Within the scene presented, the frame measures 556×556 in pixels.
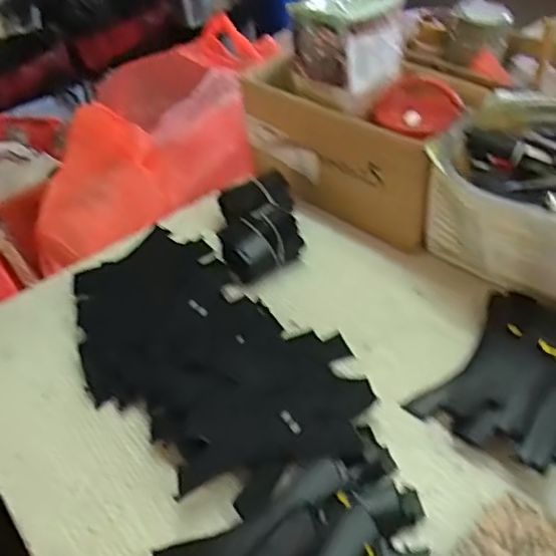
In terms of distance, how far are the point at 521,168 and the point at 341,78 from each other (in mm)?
222

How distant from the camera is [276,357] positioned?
54.0cm

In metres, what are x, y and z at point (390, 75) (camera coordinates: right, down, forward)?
(0.130, -0.232, 0.661)

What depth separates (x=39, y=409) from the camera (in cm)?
55.7

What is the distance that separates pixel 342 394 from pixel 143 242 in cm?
34.0

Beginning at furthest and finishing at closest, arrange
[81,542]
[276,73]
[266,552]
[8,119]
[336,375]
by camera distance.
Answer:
[8,119]
[276,73]
[336,375]
[81,542]
[266,552]

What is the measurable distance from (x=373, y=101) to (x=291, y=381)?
34.3 centimetres

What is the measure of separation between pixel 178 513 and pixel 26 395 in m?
0.21

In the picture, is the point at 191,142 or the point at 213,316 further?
the point at 191,142

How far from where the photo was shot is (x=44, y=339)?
24.02 inches

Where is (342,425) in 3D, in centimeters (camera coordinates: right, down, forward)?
(5.5, 12.5, 48.9)

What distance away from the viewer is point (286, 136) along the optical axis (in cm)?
73.1

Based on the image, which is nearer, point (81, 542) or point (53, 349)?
point (81, 542)

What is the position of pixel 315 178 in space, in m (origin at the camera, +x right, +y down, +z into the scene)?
(0.047, -0.126, 0.724)

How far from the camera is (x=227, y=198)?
73.8 centimetres

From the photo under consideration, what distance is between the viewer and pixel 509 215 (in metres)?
0.50

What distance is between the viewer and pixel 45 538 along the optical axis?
462 mm

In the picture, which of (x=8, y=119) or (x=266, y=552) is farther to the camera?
(x=8, y=119)

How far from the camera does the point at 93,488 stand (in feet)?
1.63

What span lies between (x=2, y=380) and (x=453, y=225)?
0.49 m

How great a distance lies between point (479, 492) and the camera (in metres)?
0.46

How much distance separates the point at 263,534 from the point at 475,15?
0.64 m

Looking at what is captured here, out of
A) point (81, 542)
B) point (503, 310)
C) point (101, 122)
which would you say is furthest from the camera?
point (101, 122)
